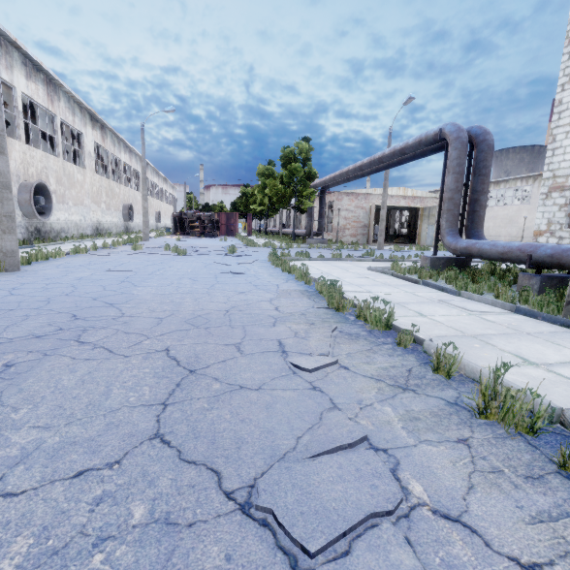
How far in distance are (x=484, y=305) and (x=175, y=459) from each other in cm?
667

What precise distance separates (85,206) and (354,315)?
25.5m

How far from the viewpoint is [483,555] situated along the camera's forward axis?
1509 millimetres

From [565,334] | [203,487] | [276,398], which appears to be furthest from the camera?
[565,334]

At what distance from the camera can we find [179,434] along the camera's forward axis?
87.4 inches

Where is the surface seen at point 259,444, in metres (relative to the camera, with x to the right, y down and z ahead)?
(-0.18, 1.10, 2.16)

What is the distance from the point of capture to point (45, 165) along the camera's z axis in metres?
17.9

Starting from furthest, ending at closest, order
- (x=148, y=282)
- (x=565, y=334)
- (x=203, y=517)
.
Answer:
(x=148, y=282) > (x=565, y=334) > (x=203, y=517)

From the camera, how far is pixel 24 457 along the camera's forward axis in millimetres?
1940

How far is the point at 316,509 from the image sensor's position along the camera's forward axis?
1.65 meters

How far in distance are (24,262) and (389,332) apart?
36.2ft

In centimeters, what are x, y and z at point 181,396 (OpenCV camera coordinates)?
(-90, 97, 270)

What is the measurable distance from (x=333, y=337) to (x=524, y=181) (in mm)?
41872

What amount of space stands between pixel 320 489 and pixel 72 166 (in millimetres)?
26468

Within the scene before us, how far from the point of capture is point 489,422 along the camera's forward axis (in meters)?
2.56

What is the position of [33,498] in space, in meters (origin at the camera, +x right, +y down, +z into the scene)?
(-1.35, 1.14, 1.66)

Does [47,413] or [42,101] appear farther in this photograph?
[42,101]

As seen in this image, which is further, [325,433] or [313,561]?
[325,433]

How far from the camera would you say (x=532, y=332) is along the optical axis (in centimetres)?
499

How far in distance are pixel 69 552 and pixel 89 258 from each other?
42.3 feet

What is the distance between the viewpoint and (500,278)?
33.2 feet

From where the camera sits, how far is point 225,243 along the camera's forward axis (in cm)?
2502

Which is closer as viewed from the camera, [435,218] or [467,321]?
[467,321]
